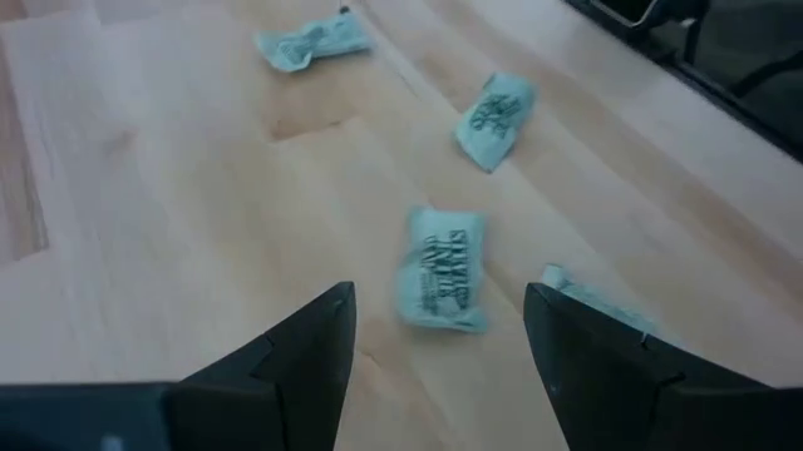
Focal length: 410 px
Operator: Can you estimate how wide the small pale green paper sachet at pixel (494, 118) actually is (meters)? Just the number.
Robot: 0.025
